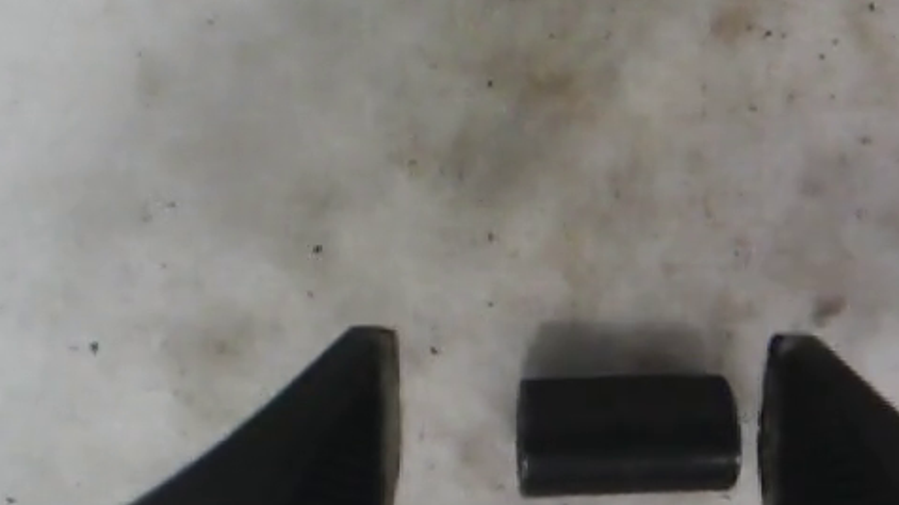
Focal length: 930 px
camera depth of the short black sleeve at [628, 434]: 143 mm.
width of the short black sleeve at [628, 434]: 18 mm.
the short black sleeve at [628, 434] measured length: 34 mm.
